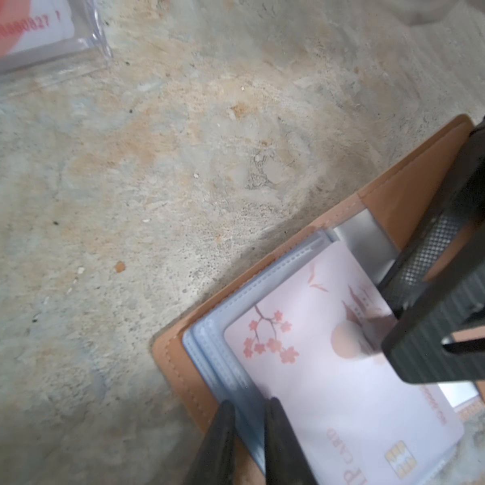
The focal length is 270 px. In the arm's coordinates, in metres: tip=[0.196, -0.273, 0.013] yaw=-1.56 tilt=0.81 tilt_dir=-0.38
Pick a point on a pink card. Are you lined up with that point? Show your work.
Pink card: pixel (315, 378)
Where the gripper would land if lowered vertically: (250, 408)
Error right in the image ≈ 0.020 m
Error up in the image ≈ 0.010 m
Image right, in the arm's axes = (cos(yaw), sin(yaw)) = (cos(-1.56), sin(-1.56)) = (0.011, -1.000)
Image up, in the arm's axes = (-sin(yaw), cos(yaw)) = (1.000, 0.011)
Move = error right × image right + error up × image up = 0.020 × (0.011, -1.000) + 0.010 × (1.000, 0.011) = (0.010, -0.020) m
New position = tip + move = (0.196, -0.273) + (0.010, -0.020) = (0.206, -0.293) m
Distance to move = √(0.010² + (-0.020)²) = 0.022 m
Lined up (within 0.02 m)? 0.022 ≥ 0.02, so no
